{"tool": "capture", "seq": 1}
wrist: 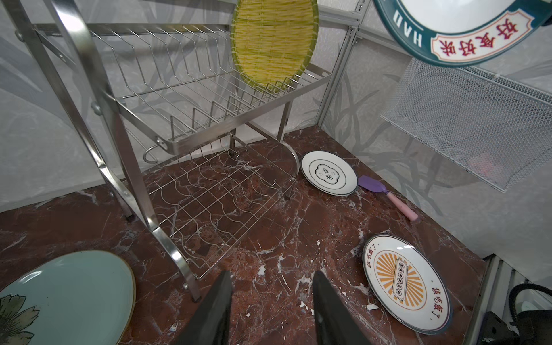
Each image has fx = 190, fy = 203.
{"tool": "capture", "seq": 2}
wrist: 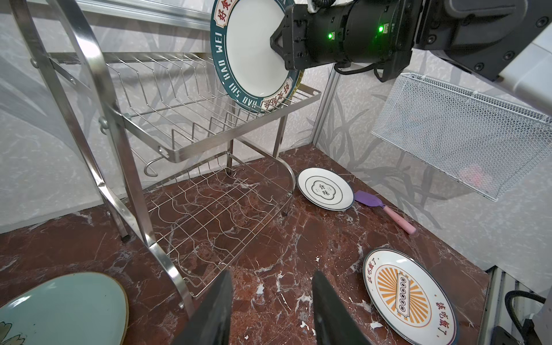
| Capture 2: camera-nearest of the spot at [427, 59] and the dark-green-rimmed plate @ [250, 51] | The dark-green-rimmed plate @ [250, 51]. |
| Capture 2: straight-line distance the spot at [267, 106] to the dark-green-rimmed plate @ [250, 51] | 86 mm. |
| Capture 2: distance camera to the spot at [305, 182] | 682 mm. |
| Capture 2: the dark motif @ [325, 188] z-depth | 685 mm. |
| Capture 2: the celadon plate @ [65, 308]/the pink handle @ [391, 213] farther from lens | The pink handle. |
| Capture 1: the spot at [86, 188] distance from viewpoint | 458 mm. |
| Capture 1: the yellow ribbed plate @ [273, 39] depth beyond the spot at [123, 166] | 156 mm. |
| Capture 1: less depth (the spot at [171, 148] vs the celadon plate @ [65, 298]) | The spot at [171, 148]. |
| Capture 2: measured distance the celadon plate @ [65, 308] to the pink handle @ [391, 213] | 785 mm. |
